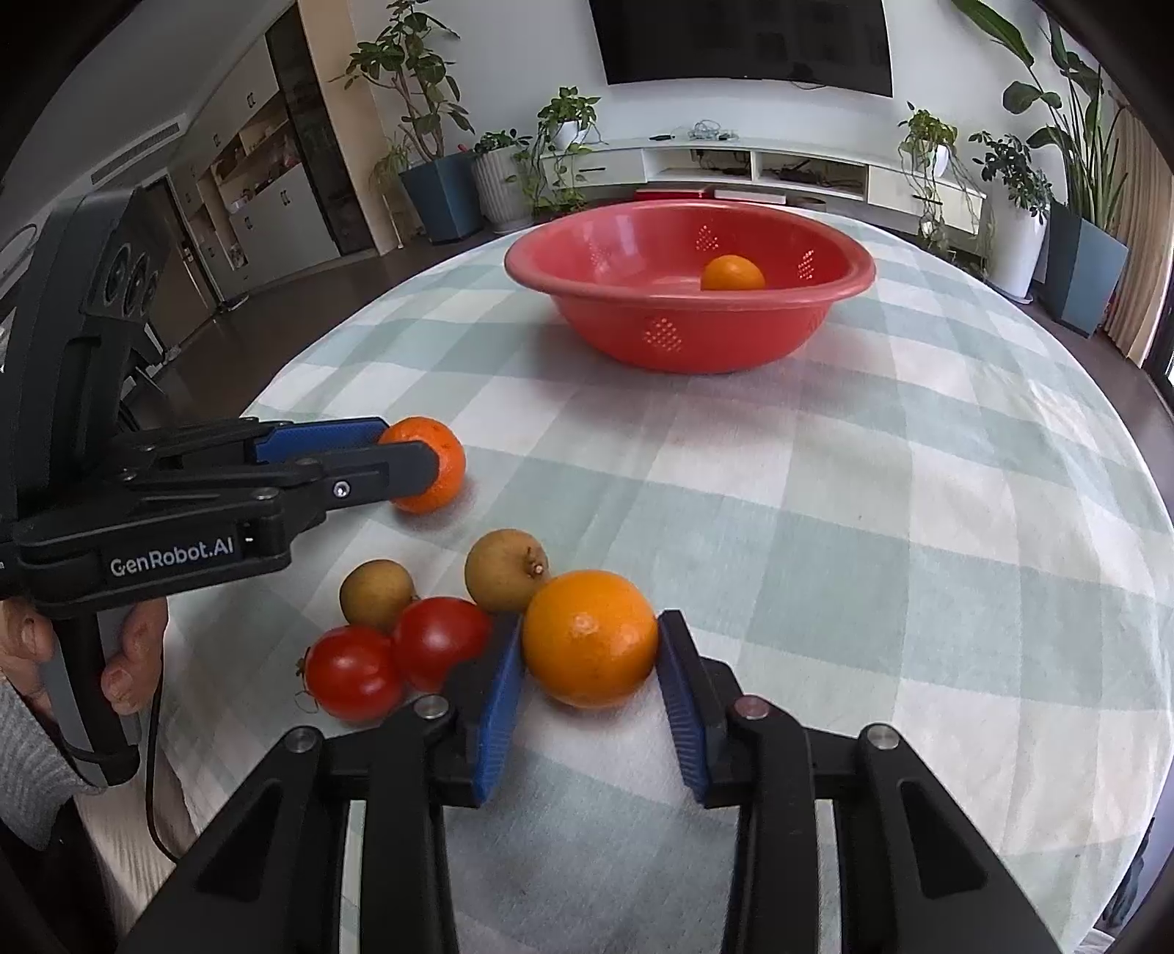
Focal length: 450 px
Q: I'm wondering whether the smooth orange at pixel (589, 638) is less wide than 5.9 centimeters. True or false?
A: true
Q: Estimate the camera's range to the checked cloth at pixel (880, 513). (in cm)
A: 14.4 centimeters
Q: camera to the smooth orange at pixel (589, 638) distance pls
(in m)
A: 0.102 meters
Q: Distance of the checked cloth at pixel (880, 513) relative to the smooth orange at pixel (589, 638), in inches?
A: 4.8 inches
